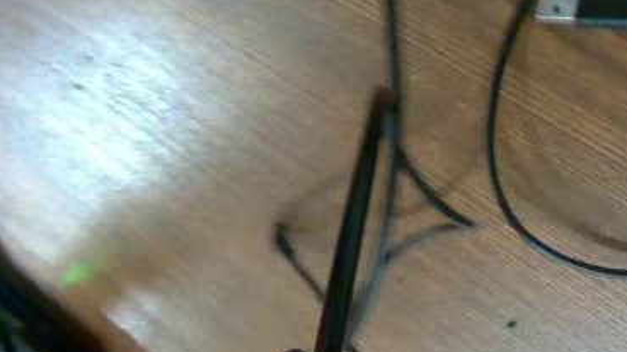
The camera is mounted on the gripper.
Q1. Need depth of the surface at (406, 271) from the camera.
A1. ~254 millimeters

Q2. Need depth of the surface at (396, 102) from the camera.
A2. ~234 millimeters

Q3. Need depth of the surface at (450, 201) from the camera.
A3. ~235 millimeters

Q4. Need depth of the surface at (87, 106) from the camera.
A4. ~324 millimeters

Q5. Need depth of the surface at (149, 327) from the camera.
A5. ~356 millimeters

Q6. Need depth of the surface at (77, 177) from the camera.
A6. ~347 millimeters

